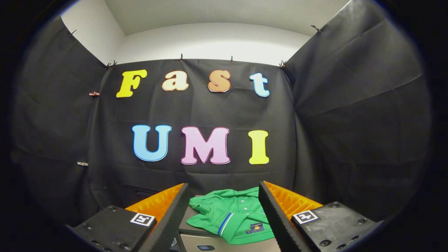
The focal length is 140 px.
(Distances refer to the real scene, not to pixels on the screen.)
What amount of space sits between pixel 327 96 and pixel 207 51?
1279mm

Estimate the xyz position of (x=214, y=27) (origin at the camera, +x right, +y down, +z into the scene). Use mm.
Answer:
(-161, -1776, 1753)

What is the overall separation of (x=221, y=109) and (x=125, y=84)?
0.916 metres

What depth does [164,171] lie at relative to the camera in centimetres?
88.9

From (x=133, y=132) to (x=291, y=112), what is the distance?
4.263 ft

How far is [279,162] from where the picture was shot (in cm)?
101.4

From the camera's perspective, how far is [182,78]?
1.142 metres

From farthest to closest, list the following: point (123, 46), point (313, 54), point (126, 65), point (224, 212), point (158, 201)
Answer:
point (123, 46), point (126, 65), point (313, 54), point (224, 212), point (158, 201)

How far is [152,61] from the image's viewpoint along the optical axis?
3.778 feet

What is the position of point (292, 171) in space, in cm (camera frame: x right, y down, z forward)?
(53.3, 40.3, 98.3)

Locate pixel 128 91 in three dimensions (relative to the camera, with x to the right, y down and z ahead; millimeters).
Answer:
(-828, -342, 1018)

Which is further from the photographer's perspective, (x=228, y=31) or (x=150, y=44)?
(x=228, y=31)

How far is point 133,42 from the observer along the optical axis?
1.581m

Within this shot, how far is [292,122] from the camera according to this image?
1122mm

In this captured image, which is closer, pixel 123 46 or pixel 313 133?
pixel 313 133

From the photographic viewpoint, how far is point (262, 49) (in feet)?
5.395

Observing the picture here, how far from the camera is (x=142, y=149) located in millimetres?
908

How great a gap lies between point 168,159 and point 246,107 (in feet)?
2.493

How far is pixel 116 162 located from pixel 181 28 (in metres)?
2.277

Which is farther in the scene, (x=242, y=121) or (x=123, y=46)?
(x=123, y=46)

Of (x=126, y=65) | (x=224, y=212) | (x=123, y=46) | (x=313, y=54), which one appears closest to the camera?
(x=224, y=212)

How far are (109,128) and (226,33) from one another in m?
2.049

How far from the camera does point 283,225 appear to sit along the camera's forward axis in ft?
0.209
